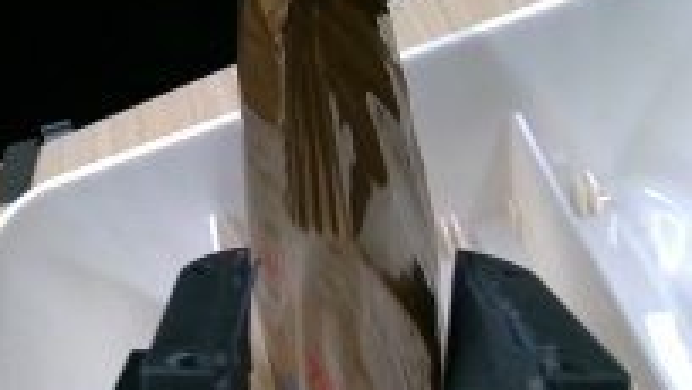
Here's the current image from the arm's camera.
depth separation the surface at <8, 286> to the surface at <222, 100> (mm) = 166
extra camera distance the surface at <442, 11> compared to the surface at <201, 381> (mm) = 318
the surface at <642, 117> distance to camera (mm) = 259
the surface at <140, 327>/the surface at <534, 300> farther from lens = surface at <140, 327>
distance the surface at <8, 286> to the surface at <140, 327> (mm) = 65
